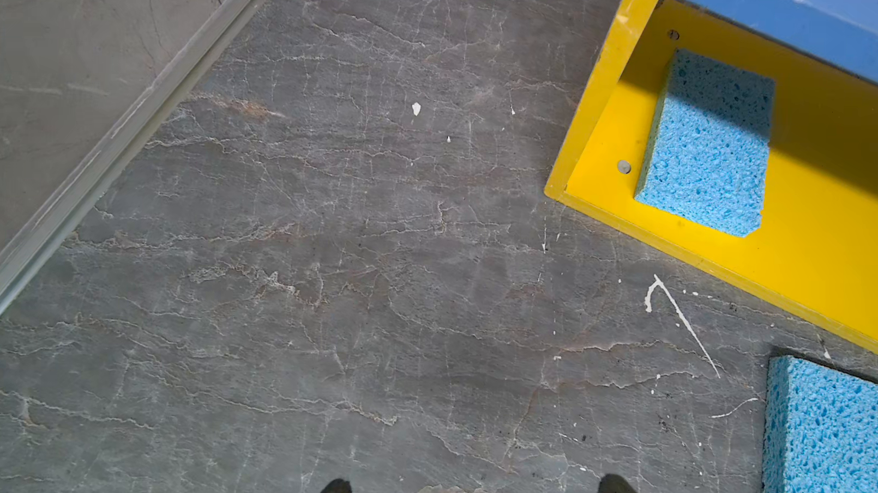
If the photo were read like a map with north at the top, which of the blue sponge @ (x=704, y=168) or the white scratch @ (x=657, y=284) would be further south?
the white scratch

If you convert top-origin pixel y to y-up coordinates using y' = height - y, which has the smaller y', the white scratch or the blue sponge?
the white scratch

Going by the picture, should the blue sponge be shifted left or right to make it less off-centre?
left

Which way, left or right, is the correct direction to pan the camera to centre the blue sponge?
right

